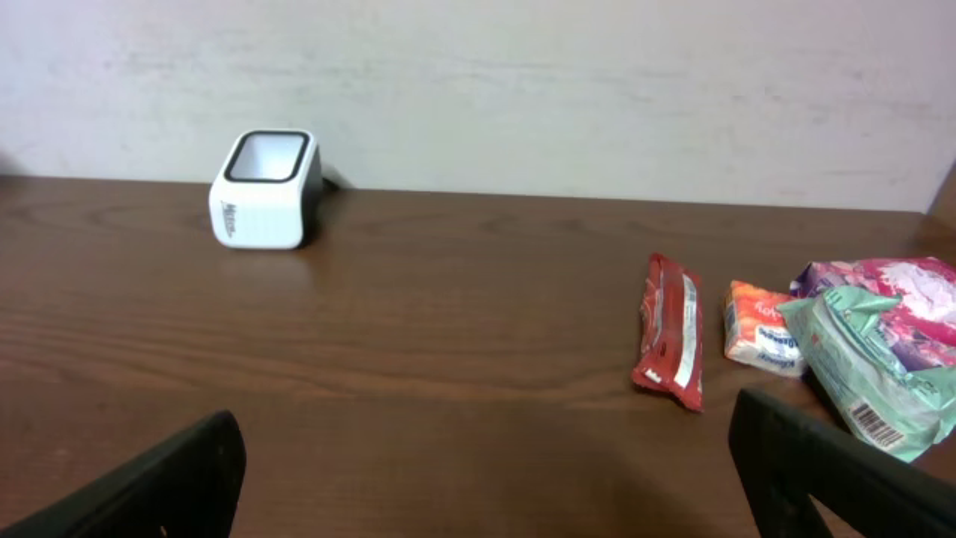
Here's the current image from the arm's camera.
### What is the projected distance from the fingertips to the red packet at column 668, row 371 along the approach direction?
Approximately 19.3 centimeters.

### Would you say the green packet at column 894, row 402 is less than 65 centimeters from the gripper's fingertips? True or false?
True.

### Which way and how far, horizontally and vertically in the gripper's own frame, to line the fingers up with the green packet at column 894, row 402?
Right 23.7 centimeters; down 11.1 centimeters.

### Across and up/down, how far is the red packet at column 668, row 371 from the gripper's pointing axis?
Right 12.8 centimeters; down 12.5 centimeters.

